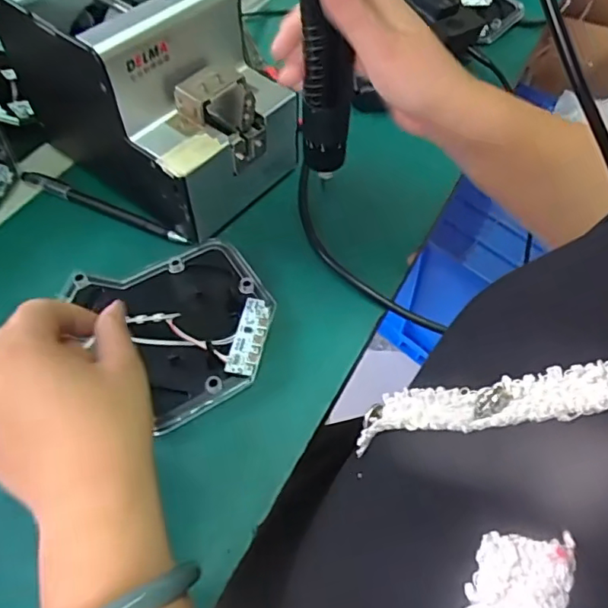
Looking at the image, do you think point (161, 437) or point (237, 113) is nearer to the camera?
point (161, 437)

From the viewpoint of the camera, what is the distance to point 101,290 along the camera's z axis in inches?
16.41

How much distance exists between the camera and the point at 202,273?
1.397 ft

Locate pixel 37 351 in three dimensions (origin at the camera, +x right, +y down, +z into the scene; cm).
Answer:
(-12.4, 2.2, 26.7)

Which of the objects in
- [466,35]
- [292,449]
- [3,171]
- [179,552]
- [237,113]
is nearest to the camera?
[179,552]

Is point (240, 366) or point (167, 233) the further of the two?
point (167, 233)

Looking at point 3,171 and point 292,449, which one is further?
point 3,171

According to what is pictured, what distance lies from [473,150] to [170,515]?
29.9cm

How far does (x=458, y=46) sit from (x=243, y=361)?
1.360ft

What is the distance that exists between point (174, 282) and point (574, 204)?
292 millimetres

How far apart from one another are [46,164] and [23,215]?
55mm

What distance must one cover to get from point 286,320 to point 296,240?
0.08m

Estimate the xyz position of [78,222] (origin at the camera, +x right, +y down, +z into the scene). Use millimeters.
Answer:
(-184, -67, 465)

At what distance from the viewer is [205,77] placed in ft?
1.31

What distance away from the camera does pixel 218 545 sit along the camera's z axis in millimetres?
333

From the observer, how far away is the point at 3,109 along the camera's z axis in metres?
0.51

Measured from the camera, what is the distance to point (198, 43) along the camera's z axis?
0.41 meters

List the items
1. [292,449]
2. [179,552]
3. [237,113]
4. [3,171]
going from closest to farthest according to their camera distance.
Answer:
[179,552] → [292,449] → [237,113] → [3,171]

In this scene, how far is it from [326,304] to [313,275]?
0.03m

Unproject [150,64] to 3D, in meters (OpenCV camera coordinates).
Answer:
(-0.104, -0.163, 0.380)

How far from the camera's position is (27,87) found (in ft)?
1.58

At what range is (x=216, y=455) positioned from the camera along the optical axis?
0.36 metres

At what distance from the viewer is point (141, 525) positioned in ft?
0.80
